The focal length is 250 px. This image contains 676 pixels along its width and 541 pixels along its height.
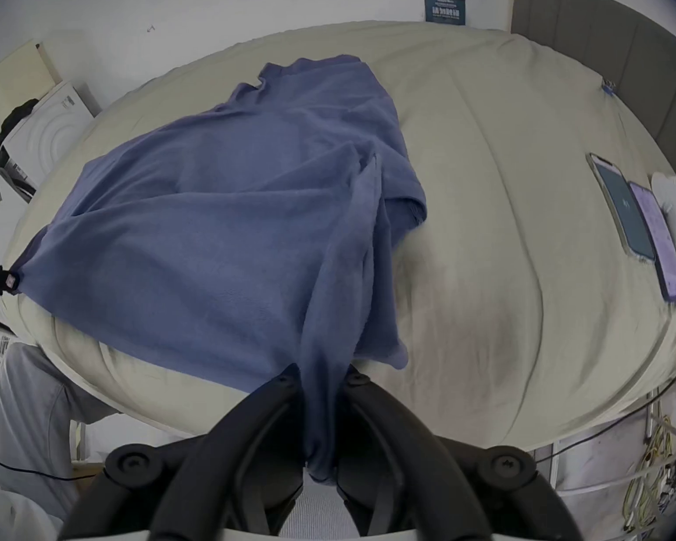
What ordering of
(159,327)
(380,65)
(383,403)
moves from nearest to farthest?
(383,403), (159,327), (380,65)

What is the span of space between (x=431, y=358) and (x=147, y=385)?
21.2cm

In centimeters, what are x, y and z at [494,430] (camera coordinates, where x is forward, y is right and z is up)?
(10.7, 9.1, -9.2)

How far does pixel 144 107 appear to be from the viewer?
0.44m

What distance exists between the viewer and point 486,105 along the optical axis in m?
0.23

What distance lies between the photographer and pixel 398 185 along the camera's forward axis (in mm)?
168

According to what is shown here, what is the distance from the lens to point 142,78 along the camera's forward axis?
0.77 m

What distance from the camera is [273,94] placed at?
276mm

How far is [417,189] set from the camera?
169 millimetres

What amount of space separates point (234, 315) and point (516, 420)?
191mm

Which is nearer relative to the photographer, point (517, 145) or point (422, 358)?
point (422, 358)

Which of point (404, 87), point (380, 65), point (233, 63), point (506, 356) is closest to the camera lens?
point (506, 356)

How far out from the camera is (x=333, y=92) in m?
0.25

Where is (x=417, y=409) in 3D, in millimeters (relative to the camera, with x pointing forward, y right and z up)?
(119, 44, -76)

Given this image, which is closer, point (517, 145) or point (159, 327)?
point (159, 327)

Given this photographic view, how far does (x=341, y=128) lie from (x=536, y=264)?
0.677 ft

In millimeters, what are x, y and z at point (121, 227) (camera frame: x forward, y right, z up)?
(195, -228, 44)

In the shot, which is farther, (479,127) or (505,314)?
(479,127)

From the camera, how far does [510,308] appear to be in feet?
0.44

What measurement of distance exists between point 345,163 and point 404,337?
0.14m

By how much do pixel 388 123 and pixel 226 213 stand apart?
171 millimetres

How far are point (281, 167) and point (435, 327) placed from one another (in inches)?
7.15

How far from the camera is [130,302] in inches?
6.56
